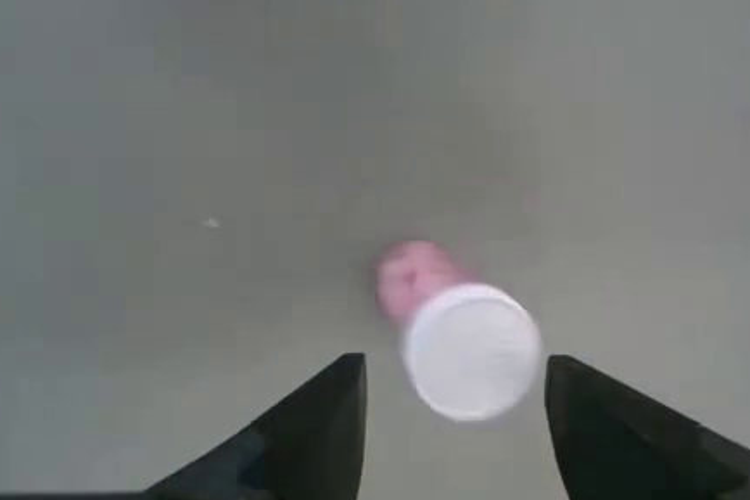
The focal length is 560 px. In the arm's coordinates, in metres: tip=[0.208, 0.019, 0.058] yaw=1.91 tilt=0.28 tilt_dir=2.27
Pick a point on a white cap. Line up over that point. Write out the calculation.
White cap: at (496, 352)
Going straight down, the gripper lands at: (459, 378)
Offset right in the picture ≈ 0.003 m
Offset up in the picture ≈ 0.008 m
Picture right, in the arm's axes = (cos(yaw), sin(yaw)) = (cos(1.91), sin(1.91)) = (-0.333, 0.943)
Picture up, in the arm's axes = (-sin(yaw), cos(yaw)) = (-0.943, -0.333)
Move = offset right × picture right + offset up × picture up = 0.003 × (-0.333, 0.943) + 0.008 × (-0.943, -0.333) = (-0.009, 0.000) m
Goal = tip + move = (0.208, 0.019) + (-0.009, 0.000) = (0.199, 0.019) m
Distance to move = √((-0.009)² + 0.000²) = 0.009 m
Already lined up (within 0.02 m)? 0.009 < 0.02, so yes
